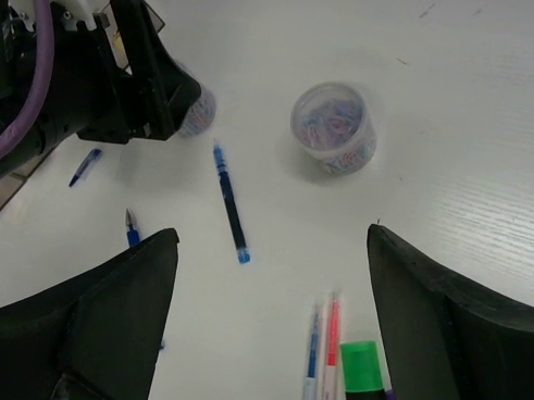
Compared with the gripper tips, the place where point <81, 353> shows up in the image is lower.
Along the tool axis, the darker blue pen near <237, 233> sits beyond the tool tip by 12.4 cm.
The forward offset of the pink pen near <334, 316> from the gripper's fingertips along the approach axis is 4.9 cm.
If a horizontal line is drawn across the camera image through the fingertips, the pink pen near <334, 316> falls below it.
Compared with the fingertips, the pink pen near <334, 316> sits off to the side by 4.1 cm to the right.
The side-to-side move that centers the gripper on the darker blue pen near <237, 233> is 3.7 cm to the left.
